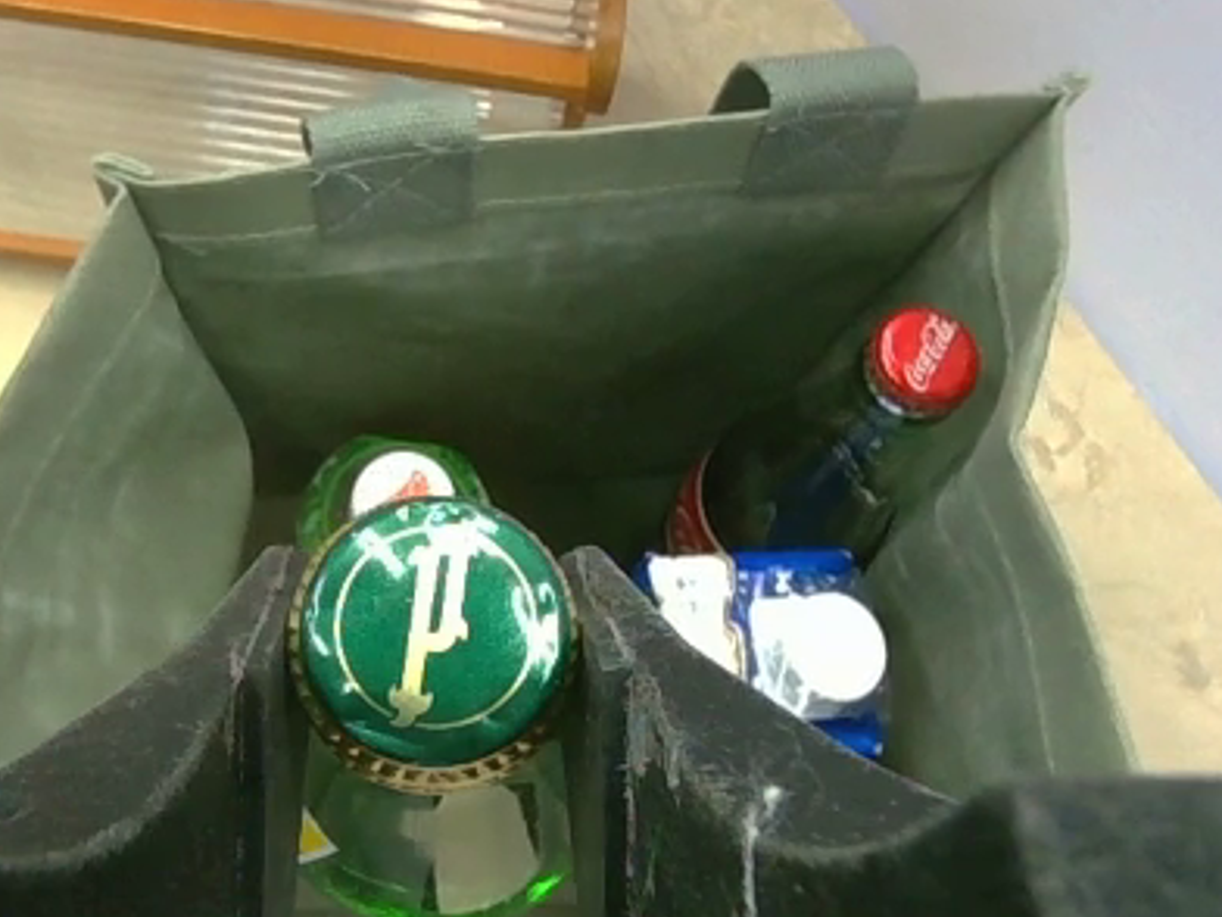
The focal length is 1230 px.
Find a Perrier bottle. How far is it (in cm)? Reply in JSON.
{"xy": [431, 625], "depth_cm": 11.2}
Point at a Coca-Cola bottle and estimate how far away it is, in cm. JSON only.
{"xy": [805, 475], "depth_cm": 38.4}
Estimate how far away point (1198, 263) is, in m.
0.568
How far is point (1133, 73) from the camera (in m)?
0.557
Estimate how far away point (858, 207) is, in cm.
34.3
